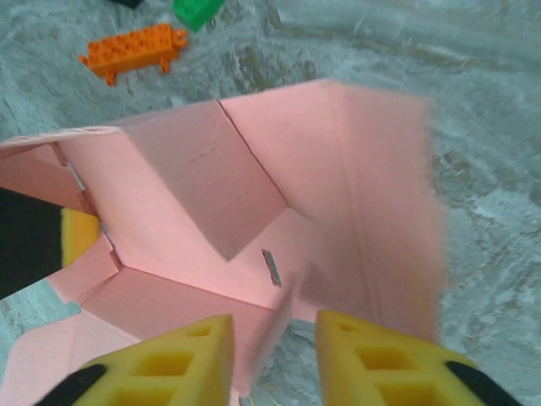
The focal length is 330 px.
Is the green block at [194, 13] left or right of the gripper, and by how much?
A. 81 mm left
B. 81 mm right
A. 81 mm left
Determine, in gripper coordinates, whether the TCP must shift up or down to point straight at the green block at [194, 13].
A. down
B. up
B. up
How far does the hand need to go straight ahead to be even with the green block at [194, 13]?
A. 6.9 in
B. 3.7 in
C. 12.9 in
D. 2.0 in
C. 12.9 in
